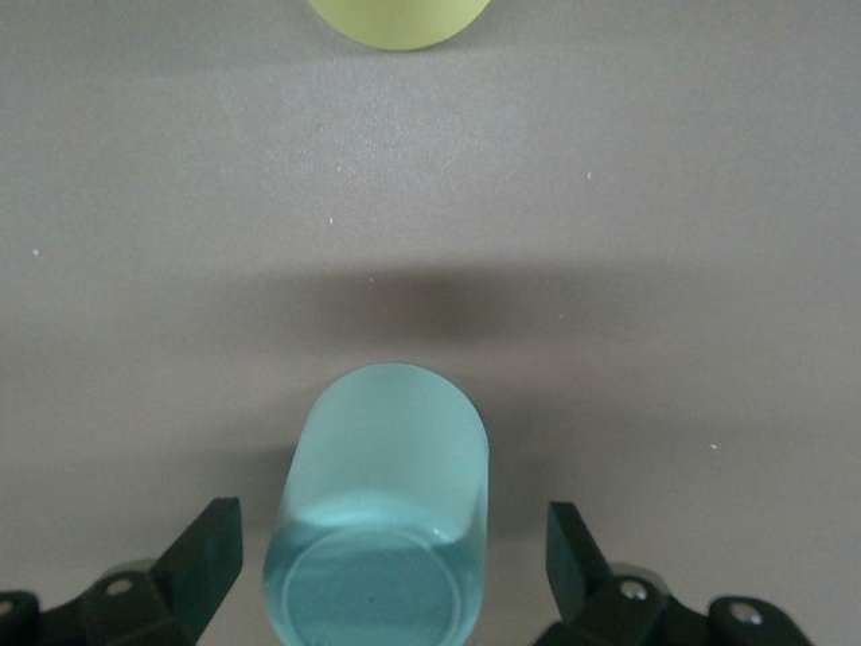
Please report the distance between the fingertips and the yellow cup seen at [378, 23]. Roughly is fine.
15 centimetres.
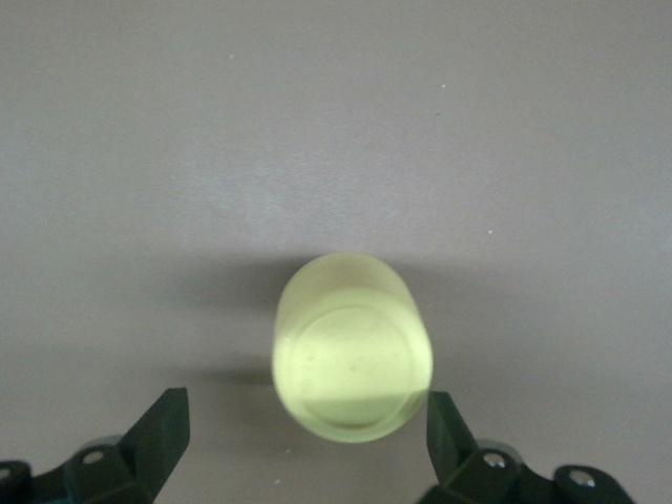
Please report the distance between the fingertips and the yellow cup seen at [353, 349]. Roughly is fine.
4 centimetres.
